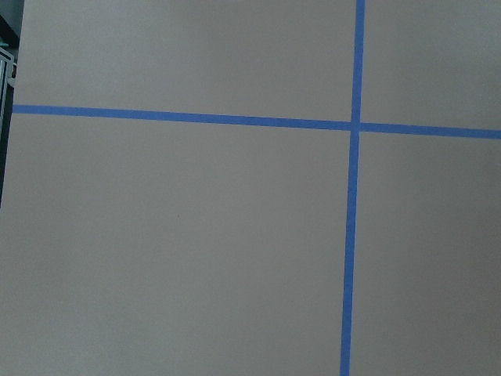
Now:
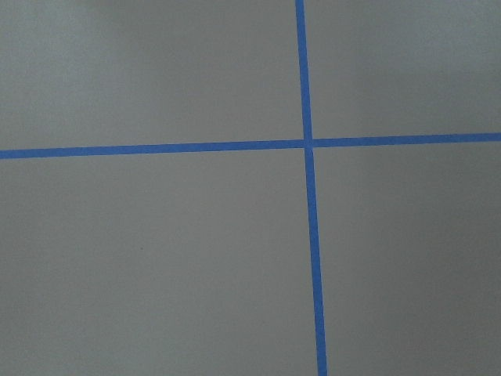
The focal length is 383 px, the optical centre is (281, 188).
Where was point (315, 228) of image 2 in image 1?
[353, 214]
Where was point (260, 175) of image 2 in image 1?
[302, 154]
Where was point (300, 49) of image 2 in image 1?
[356, 28]
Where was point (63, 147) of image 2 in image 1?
[110, 108]
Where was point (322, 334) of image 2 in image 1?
[349, 320]
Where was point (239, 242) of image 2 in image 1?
[276, 220]
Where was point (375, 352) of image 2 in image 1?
[401, 345]
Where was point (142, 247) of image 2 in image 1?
[179, 215]
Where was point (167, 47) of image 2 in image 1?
[221, 15]
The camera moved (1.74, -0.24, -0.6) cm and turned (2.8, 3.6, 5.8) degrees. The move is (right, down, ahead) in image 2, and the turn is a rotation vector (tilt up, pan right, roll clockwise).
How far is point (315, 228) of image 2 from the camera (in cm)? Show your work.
Same point in image 1: (353, 214)
Lens distortion: small
Without the rotation = (353, 214) rotated by (-2.8, -3.6, -5.8) degrees = (332, 226)
Disparity in x = 332 - 315 = 17 px
Pixels from centre = 332 - 281 = 51 px
Depth = (focal length * move right - pixels from centre * move ahead) / disparity = (383 * 1.74 - 51 * (-0.6)) / 17 = (666.42 - (-30.6)) / 17 = 697.02 / 17 = 41.0 cm
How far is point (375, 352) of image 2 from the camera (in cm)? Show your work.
Same point in image 1: (401, 345)
Lens distortion: small
Without the rotation = (401, 345) rotated by (-2.8, -3.6, -5.8) degrees = (393, 352)
Disparity in x = 393 - 375 = 18 px
Pixels from centre = 393 - 281 = 112 px
Depth = (focal length * move right - pixels from centre * move ahead) / disparity = (383 * 1.74 - 112 * (-0.6)) / 18 = (666.42 - (-67.2)) / 18 = 733.62 / 18 = 40.8 cm
